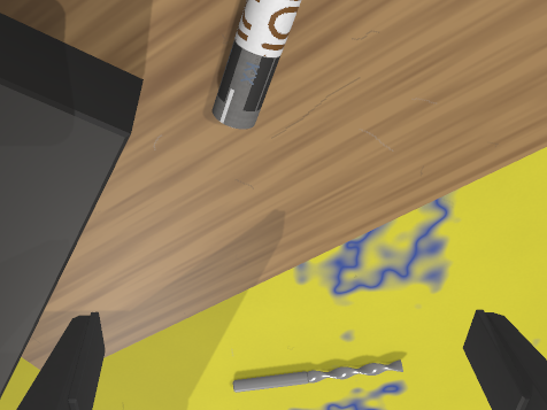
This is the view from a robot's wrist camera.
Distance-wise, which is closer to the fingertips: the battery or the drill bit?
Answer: The battery
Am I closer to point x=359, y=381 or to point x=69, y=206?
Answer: Point x=69, y=206
